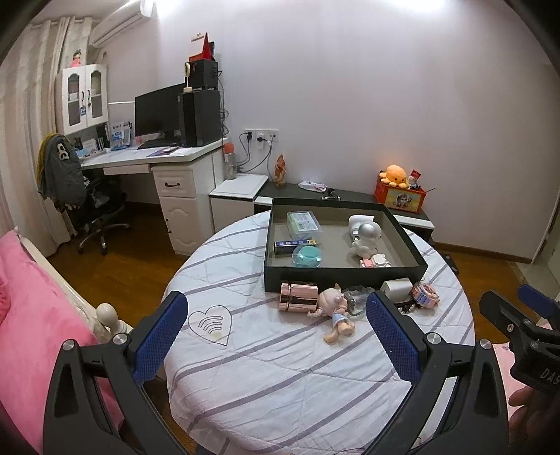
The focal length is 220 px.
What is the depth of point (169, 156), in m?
1.06
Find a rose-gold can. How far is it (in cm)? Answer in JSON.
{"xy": [298, 297], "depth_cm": 28.0}
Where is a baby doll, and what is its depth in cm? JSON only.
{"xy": [331, 302], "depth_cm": 27.6}
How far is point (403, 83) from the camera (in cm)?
99.1
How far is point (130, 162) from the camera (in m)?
1.12
